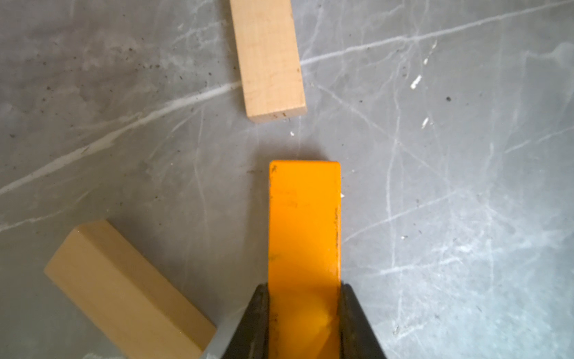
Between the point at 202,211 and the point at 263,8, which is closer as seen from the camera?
the point at 263,8

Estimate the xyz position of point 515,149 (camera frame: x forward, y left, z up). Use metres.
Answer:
(0.091, -0.096, 0.012)

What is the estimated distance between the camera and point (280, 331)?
0.09m

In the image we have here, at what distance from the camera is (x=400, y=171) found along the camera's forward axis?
0.10 m

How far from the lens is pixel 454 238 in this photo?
0.10 meters

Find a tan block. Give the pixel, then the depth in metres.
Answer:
[266, 42], 0.091 metres

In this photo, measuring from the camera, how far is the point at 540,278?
93 millimetres

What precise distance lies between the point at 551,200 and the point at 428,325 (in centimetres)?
7.1

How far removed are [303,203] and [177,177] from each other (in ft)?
0.21

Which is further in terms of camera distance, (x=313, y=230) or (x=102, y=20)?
(x=102, y=20)

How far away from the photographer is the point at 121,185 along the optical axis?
0.12 m

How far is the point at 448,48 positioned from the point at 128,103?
148 millimetres

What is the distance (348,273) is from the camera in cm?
10.3

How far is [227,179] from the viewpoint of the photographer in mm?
109

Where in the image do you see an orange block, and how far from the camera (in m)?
(303,226), 0.088 m

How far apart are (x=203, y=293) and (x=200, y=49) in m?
0.11

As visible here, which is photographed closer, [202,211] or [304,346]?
[304,346]

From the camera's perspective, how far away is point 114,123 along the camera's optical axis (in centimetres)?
11.6

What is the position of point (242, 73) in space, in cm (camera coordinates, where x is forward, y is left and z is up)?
(9.3, 1.8, 4.0)
